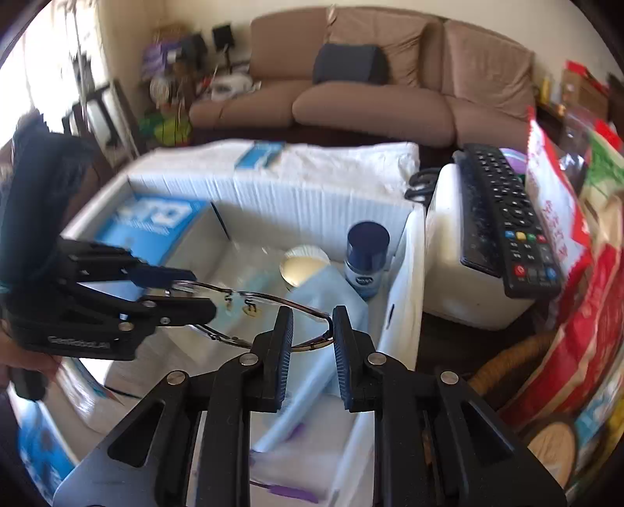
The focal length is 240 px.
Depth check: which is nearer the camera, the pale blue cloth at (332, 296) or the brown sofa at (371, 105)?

the pale blue cloth

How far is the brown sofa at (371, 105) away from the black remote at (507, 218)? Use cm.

~80.3cm

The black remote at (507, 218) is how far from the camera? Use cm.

~13.6cm

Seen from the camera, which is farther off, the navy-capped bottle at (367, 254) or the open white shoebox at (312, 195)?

the open white shoebox

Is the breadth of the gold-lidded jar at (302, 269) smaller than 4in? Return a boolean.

true

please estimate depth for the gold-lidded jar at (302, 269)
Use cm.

~22.8cm

